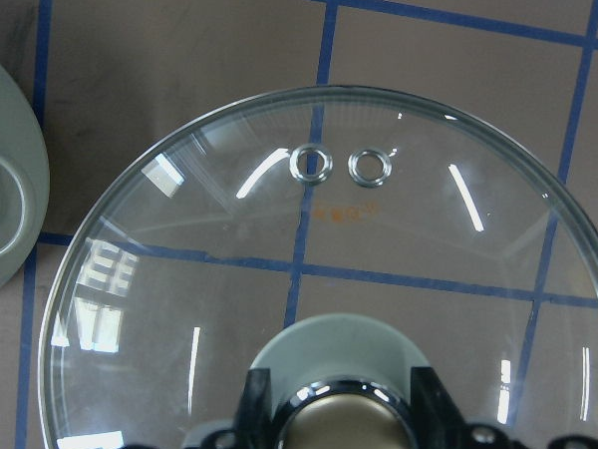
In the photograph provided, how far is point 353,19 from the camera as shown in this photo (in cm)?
39.2

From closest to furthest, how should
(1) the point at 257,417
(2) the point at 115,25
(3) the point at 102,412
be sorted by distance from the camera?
1. (1) the point at 257,417
2. (3) the point at 102,412
3. (2) the point at 115,25

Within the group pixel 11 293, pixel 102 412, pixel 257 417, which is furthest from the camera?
pixel 11 293

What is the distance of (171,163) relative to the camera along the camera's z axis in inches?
7.80

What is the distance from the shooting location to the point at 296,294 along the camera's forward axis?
1.377ft

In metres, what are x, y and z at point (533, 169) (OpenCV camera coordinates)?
(0.100, -0.024, 0.194)

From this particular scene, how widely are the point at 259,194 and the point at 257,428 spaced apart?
0.456 feet

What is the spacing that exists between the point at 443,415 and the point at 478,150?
0.12m

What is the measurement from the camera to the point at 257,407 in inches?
5.08

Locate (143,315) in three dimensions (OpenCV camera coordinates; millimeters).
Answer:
(-79, 46, 235)

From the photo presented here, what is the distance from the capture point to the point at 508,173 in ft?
0.67

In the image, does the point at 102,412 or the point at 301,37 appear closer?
the point at 102,412

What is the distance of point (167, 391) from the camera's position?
24.7cm

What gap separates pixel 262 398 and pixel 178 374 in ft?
0.45

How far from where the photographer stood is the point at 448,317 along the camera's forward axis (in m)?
0.41

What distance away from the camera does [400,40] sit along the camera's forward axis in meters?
0.40

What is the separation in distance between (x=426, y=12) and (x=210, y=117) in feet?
0.94

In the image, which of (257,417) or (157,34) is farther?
(157,34)

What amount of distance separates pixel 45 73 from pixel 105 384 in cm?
29.2

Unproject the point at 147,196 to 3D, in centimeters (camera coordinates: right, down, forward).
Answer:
(-6.6, -1.2, 20.1)

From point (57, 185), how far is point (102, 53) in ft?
0.39

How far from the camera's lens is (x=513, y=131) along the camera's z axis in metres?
0.41

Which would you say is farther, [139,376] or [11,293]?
[11,293]
